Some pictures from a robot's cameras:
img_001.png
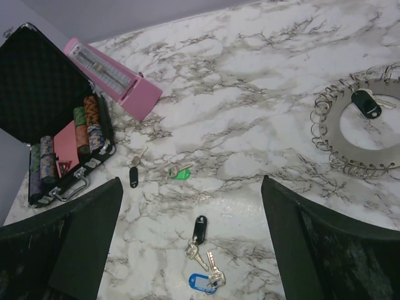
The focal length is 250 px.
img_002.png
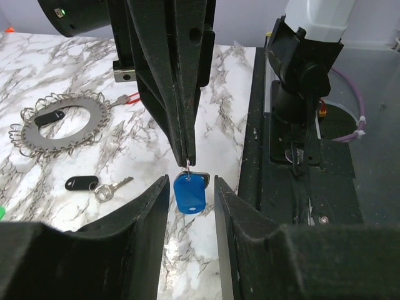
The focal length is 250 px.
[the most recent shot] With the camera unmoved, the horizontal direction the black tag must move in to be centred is right.
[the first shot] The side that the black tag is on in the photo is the right.
